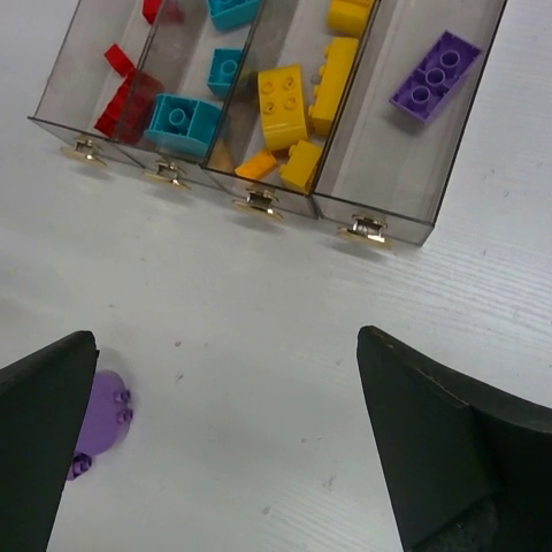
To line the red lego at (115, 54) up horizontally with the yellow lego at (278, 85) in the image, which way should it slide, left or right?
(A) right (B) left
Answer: A
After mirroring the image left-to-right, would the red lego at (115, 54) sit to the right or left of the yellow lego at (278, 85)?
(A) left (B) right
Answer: B
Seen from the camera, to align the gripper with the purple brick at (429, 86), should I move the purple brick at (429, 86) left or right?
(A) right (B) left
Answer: B
